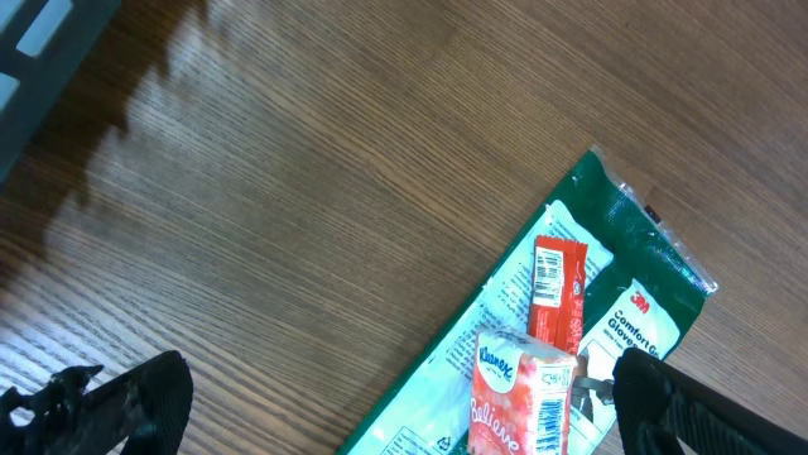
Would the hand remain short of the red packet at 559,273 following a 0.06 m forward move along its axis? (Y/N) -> Y
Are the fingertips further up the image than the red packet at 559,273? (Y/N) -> N
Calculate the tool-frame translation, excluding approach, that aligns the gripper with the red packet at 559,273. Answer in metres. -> Right by 0.09 m, down by 0.05 m
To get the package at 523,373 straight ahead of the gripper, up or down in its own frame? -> Down
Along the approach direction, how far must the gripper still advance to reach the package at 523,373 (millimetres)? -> 69 mm
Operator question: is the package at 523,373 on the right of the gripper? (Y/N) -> Y
